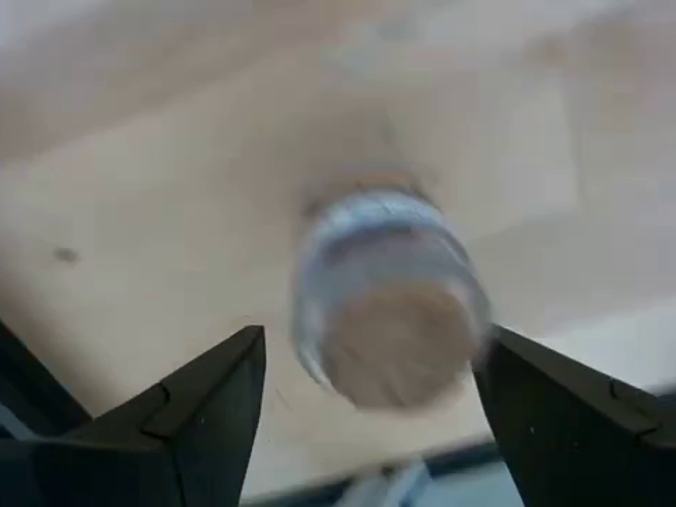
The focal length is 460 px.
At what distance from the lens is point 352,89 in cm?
12.2

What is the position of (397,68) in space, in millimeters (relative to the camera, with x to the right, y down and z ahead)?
(16, -48, 120)

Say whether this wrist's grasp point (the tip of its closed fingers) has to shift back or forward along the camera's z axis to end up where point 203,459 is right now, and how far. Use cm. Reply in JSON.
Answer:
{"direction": "back", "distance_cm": 4.3}

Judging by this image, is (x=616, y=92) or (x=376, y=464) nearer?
(x=616, y=92)

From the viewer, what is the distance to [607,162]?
134mm

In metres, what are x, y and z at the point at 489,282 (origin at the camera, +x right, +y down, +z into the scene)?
(0.050, 0.010, 0.153)

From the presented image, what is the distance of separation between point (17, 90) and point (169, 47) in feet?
0.146

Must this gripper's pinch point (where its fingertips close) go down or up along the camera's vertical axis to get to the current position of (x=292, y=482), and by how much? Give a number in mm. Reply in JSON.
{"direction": "down", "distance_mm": 84}

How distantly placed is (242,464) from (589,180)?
122 mm

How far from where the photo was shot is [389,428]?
0.617 feet

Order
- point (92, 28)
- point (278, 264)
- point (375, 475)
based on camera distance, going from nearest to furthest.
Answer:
point (92, 28), point (278, 264), point (375, 475)

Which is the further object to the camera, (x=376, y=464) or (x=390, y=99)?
(x=376, y=464)

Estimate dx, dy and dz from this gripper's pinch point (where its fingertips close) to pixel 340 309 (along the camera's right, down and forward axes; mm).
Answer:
(-6, -9, -18)

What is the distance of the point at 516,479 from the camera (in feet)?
0.289

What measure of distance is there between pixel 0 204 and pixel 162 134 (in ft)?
0.192

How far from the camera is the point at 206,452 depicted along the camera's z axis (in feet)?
0.223

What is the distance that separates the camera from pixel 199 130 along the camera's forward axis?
127mm

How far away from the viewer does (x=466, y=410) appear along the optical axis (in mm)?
183

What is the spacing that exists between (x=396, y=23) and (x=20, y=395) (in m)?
0.173

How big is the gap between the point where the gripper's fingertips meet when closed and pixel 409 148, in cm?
5.6

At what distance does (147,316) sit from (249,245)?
0.158ft

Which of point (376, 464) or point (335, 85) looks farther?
point (376, 464)

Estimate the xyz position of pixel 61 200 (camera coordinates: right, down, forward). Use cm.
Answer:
(-8.5, -1.6, 13.6)

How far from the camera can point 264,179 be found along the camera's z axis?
13.4 cm

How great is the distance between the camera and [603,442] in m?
0.064

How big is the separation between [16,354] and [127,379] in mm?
39

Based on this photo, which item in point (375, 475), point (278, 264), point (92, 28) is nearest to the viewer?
point (92, 28)
